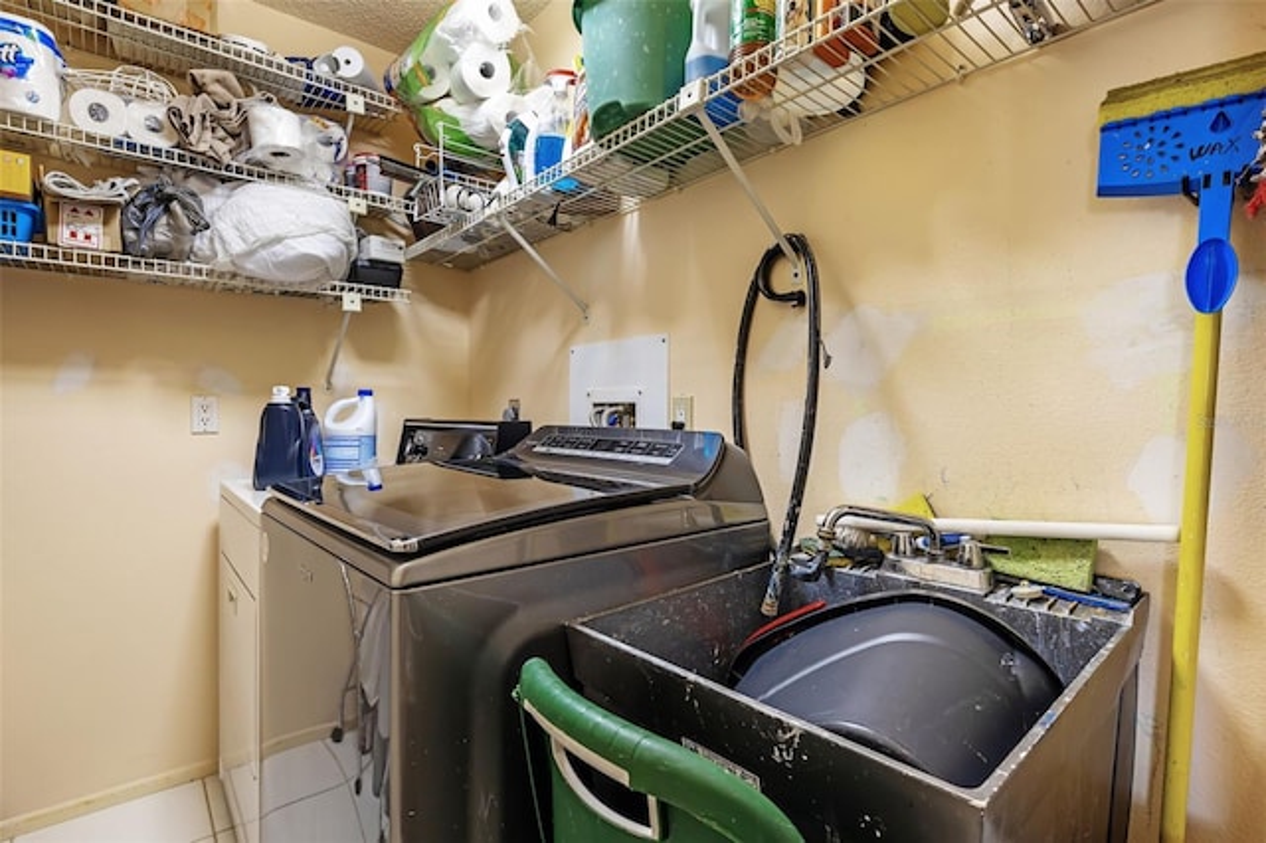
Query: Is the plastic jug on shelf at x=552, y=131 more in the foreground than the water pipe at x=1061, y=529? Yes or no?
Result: no
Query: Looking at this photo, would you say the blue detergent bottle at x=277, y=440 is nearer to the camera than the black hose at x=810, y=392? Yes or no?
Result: no
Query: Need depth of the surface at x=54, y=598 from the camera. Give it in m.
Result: 1.89
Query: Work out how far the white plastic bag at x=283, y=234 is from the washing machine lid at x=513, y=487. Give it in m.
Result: 0.98
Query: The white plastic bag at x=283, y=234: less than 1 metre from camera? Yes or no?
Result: no
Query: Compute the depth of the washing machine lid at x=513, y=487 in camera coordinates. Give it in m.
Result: 1.24
